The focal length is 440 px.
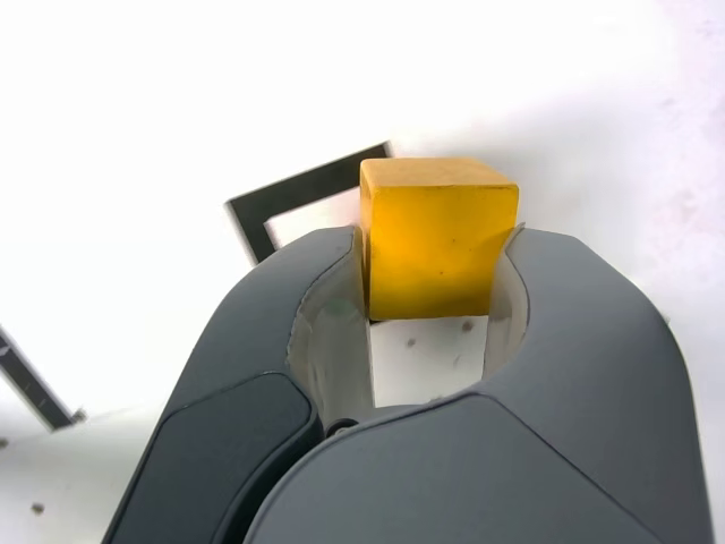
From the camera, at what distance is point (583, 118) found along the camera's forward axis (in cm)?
24.1

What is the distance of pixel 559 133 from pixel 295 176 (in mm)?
149

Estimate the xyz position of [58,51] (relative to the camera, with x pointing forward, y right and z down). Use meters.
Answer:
(0.221, -0.152, -0.111)

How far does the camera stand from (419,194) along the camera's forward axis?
11.0 centimetres

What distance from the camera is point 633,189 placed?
0.258 m

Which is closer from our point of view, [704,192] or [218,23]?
[218,23]

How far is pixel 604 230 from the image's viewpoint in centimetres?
26.7

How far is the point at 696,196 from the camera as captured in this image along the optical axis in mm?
260

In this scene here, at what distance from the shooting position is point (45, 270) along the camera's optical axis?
0.266 meters

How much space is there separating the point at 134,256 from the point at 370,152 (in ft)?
0.504

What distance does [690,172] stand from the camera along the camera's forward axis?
255mm

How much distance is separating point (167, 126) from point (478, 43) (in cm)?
16.9

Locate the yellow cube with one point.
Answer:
[437, 238]

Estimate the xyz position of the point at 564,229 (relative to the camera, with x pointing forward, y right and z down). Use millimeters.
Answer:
(266, 124, -26)

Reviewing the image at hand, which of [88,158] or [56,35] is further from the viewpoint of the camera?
[88,158]

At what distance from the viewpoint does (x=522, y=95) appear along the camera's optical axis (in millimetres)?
236

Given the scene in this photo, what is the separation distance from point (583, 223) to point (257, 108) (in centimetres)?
20.0

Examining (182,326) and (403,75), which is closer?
(403,75)
